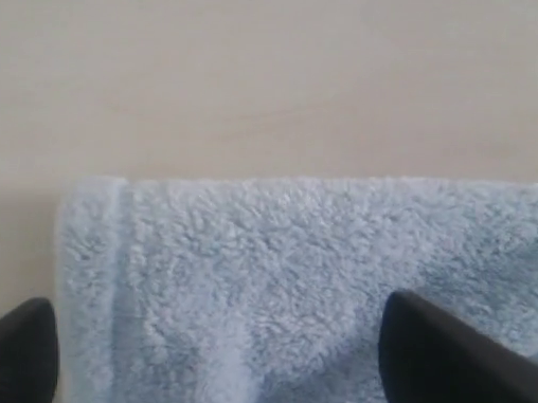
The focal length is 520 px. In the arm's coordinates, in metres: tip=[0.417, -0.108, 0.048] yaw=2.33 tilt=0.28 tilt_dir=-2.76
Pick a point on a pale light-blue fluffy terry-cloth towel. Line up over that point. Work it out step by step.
Pale light-blue fluffy terry-cloth towel: pixel (219, 304)
Where the gripper would land: (211, 308)
Offset right in the image ~ 0.003 m
Offset up in the image ~ 0.000 m
Image right, in the arm's axes = (cos(yaw), sin(yaw)) = (cos(2.33), sin(2.33)) = (-0.688, 0.725)
Image up, in the arm's axes = (-sin(yaw), cos(yaw)) = (-0.725, -0.688)
Move = offset right * image right + offset up * image up = 0.003 * (-0.688, 0.725) + 0.000 * (-0.725, -0.688) = (-0.002, 0.002) m
New position = tip + move = (0.417, -0.108) + (-0.002, 0.002) = (0.415, -0.106) m
Length of the move = sqrt((-0.002)**2 + 0.002**2) = 0.003 m
Lined up to begin with (within 0.02 m)? 0.003 < 0.02, so yes
